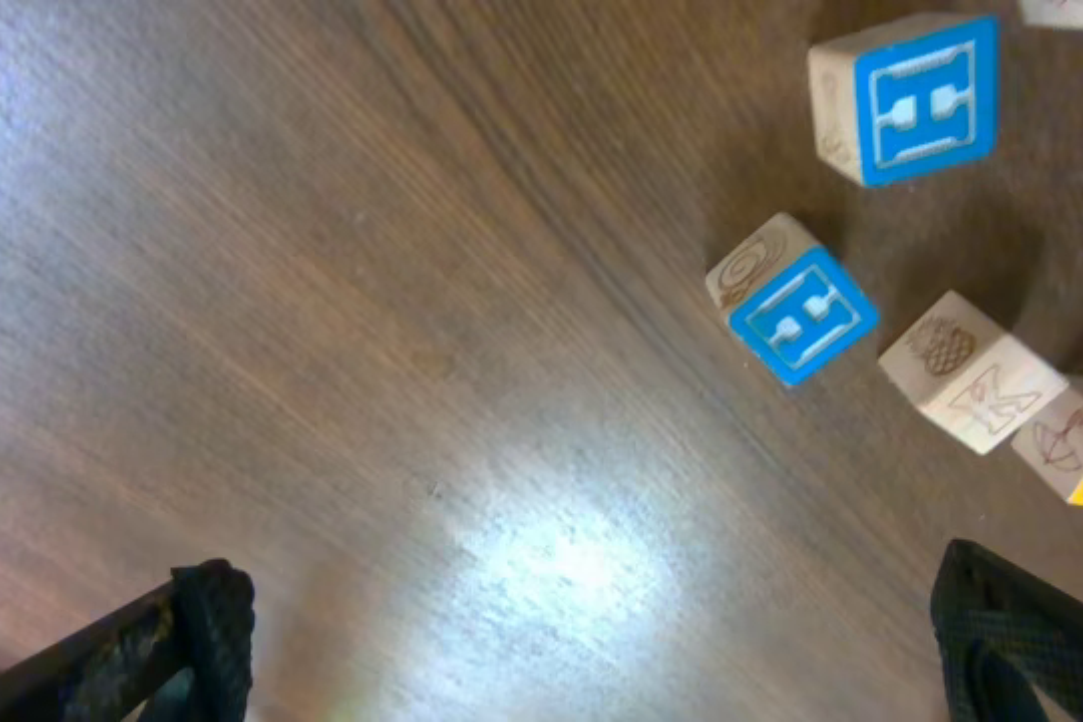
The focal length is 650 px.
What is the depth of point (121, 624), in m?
0.070
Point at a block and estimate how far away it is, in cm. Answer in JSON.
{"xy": [903, 79], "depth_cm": 14.0}
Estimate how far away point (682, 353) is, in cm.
20.8
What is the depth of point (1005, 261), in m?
0.193
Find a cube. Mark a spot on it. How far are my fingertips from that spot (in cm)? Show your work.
Where the fingertips would meet: at (565, 592), depth ≈ 9.5 cm
Cube: at (975, 380), depth ≈ 17.7 cm
Forward = object depth - fingertip depth = 17.7 - 9.5 = 8.2 cm
Right of the fingertips ≈ 11.1 cm
Down from the fingertips ≈ -2.9 cm
Total distance = √(forward² + right² + down²) = √(8.2² + 11.1² + (-2.9)²) = 14.1 cm
